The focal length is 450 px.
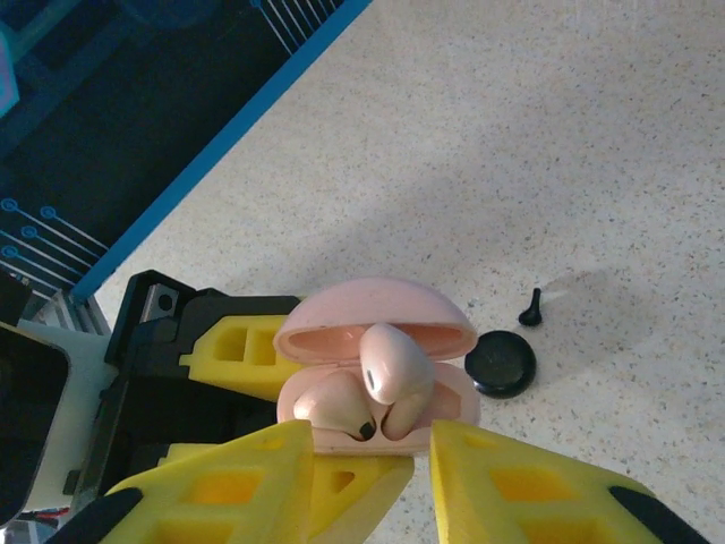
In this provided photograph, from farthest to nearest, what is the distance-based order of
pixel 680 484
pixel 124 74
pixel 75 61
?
pixel 124 74 → pixel 75 61 → pixel 680 484

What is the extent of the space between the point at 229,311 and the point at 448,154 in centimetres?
37.1

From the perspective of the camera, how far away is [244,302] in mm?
132

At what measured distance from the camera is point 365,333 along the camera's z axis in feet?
0.32

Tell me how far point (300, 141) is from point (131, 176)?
0.28 m

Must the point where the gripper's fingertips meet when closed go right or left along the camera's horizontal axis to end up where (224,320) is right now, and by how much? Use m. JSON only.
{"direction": "left", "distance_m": 0.042}

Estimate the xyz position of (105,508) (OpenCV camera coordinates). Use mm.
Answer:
(-35, 31, 59)

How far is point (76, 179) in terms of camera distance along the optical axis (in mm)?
617

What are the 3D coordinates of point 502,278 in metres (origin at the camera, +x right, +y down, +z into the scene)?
(0.112, 0.001, 0.359)

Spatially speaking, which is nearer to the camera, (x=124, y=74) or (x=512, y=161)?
(x=512, y=161)

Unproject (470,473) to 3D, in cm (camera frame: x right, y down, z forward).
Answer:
(1.6, 3.0, 6.7)

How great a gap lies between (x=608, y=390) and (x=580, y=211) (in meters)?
0.15

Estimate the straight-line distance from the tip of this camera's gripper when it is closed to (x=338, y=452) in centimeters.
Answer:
1.4

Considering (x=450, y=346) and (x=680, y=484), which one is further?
(x=680, y=484)

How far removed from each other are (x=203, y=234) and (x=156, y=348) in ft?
1.55

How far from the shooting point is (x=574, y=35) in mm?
458

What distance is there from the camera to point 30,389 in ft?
0.34

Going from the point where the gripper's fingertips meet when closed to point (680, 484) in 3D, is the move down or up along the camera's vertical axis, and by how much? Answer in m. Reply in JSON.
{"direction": "down", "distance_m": 0.083}

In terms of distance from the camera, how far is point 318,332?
0.10 metres

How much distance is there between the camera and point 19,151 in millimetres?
563

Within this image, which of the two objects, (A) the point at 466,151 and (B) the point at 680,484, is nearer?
(B) the point at 680,484

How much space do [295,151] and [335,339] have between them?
0.51 metres

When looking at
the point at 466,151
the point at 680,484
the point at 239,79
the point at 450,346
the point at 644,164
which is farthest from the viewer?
the point at 239,79

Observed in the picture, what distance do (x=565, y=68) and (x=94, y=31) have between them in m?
0.57

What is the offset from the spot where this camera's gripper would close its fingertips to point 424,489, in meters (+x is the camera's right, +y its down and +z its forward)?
(0.040, 0.113, 0.213)

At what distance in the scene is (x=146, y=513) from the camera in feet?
0.19

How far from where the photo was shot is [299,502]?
0.08 meters
